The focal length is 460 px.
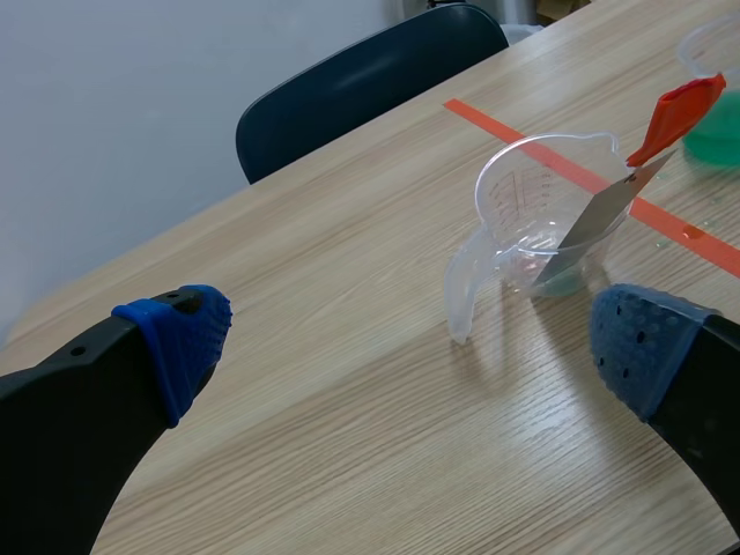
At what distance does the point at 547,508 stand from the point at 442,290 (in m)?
0.181

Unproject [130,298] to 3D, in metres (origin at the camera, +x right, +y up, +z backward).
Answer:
(-0.291, -0.015, -0.540)

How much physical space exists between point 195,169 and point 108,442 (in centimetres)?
93.3

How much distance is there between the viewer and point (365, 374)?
345mm

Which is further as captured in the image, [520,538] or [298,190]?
[298,190]

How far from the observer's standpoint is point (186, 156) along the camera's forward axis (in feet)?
2.945

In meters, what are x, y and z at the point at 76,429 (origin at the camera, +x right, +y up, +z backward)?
(-0.047, -0.023, -0.071)

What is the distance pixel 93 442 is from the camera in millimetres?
75

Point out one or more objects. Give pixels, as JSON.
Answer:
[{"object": "orange-handled spatula", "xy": [633, 163]}]

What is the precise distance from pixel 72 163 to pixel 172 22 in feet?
1.304

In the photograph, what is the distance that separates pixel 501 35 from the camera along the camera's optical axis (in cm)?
67.3

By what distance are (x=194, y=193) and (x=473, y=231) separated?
679 millimetres

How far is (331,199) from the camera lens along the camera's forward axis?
53.9 cm

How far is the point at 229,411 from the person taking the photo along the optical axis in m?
0.366

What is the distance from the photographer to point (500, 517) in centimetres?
24.6

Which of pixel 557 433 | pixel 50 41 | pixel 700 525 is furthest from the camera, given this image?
pixel 50 41

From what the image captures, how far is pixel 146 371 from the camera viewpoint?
88 mm

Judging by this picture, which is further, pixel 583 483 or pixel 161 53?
pixel 161 53
